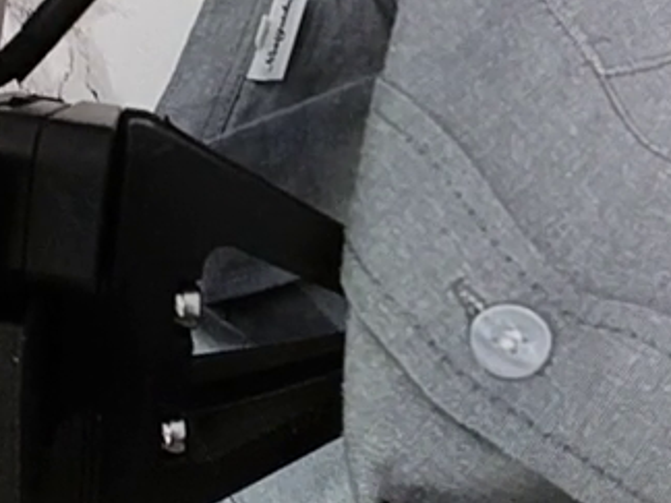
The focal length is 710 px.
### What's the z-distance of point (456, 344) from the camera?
about 0.118 m

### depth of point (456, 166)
about 0.132 m

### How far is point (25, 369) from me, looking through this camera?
about 0.074 m

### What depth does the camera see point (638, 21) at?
about 0.149 m

